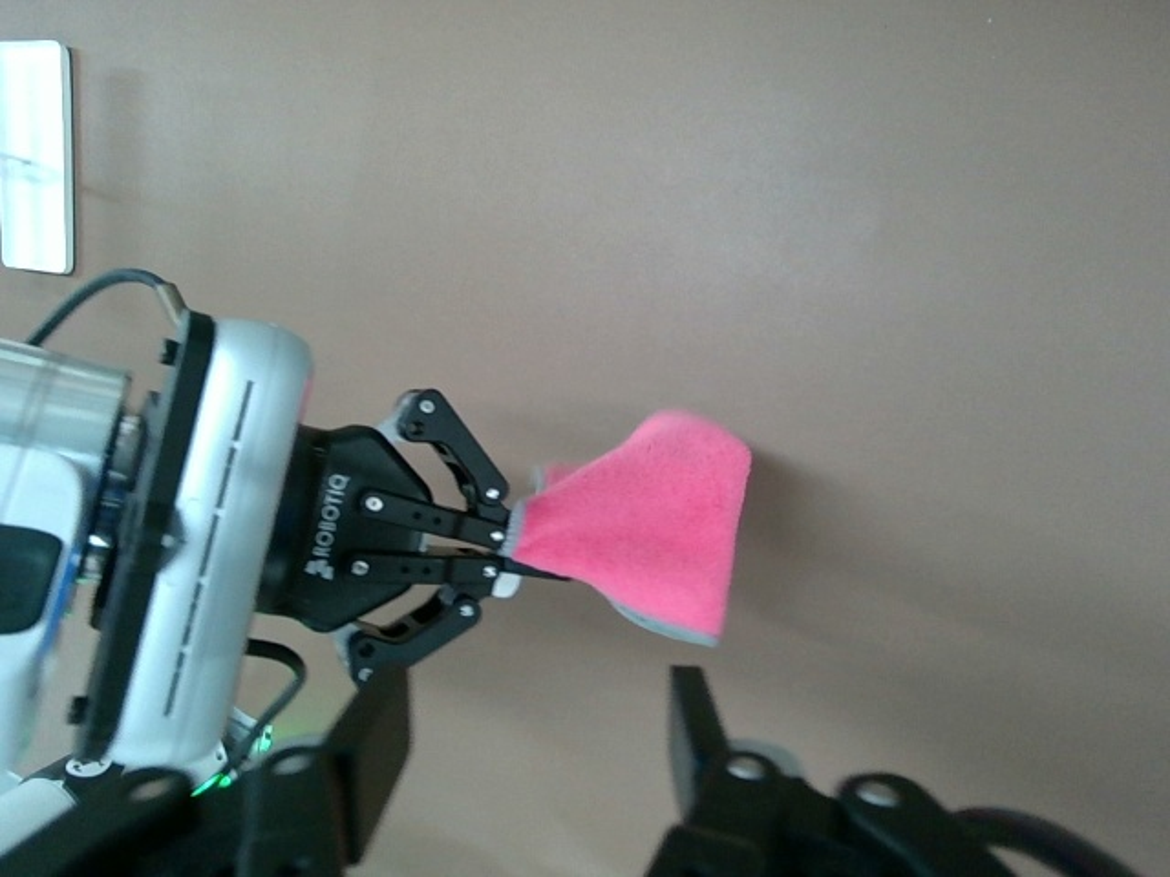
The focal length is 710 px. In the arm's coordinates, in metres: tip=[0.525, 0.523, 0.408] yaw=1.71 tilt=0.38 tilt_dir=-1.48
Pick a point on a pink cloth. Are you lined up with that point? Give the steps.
Pink cloth: pixel (657, 521)
Spot straight below the gripper: (716, 520)
Gap right in the picture ≈ -0.025 m
Gap up in the picture ≈ 0.001 m
Picture right, in the arm's axes = (cos(yaw), sin(yaw)) = (cos(1.71), sin(1.71)) = (-0.139, 0.990)
Picture up, in the arm's axes = (-sin(yaw), cos(yaw)) = (-0.990, -0.139)
Move = gap right × picture right + gap up × picture up = -0.025 × (-0.139, 0.990) + 0.001 × (-0.990, -0.139) = (0.002, -0.025) m
Goal = tip + move = (0.525, 0.523) + (0.002, -0.025) = (0.527, 0.498) m
Length of the move = √(0.002² + (-0.025)²) = 0.025 m
Lined up (within 0.02 m)? 0.025 ≥ 0.02, so no
